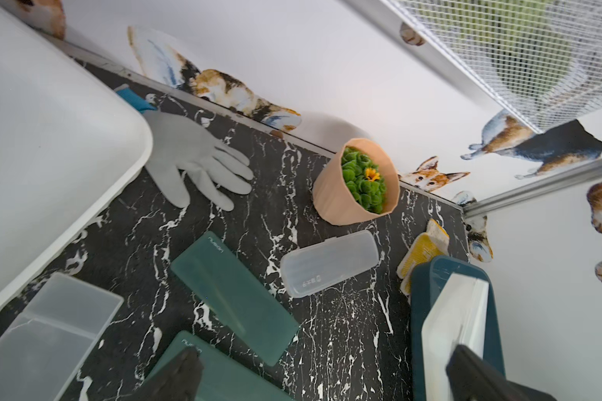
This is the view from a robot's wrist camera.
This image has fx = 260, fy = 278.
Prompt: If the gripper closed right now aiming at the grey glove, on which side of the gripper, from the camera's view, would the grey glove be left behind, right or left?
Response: Left

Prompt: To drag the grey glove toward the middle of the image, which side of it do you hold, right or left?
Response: Right

